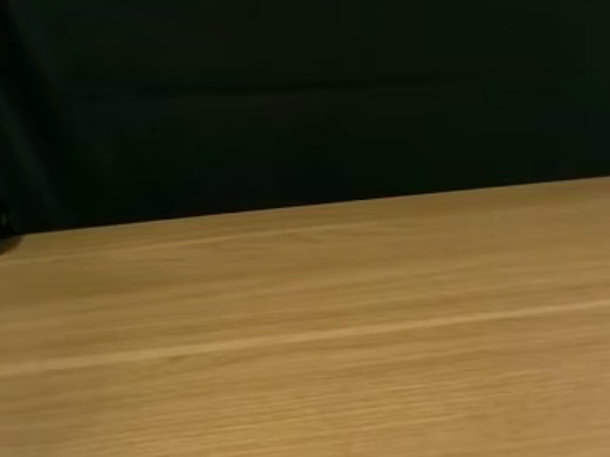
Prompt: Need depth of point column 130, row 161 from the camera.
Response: 701 mm.

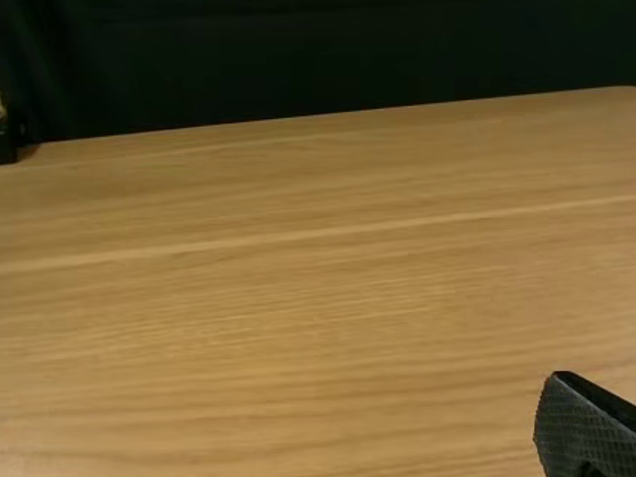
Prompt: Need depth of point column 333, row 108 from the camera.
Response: 723 mm.

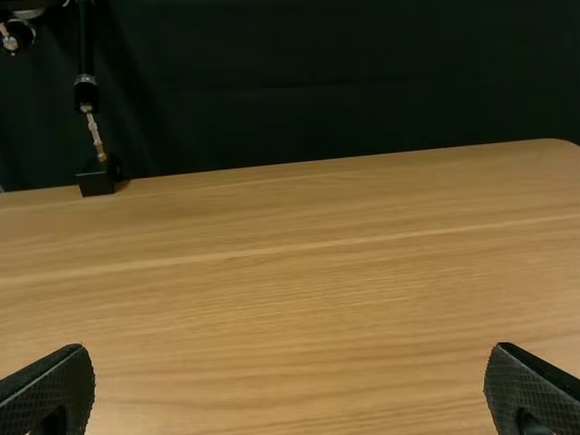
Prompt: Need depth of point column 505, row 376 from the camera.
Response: 86 mm.

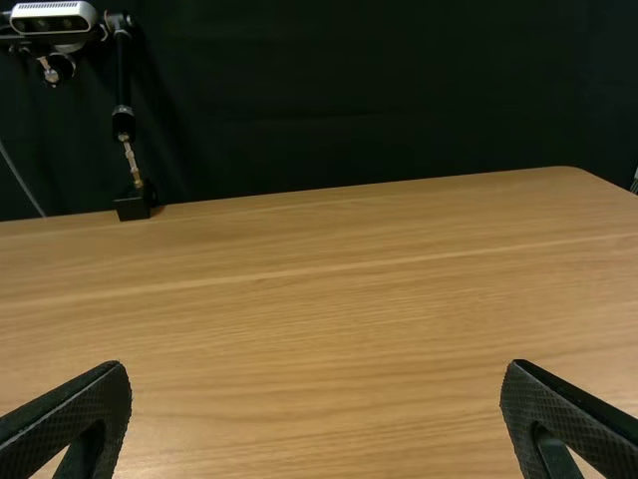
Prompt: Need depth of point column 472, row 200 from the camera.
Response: 547 mm.

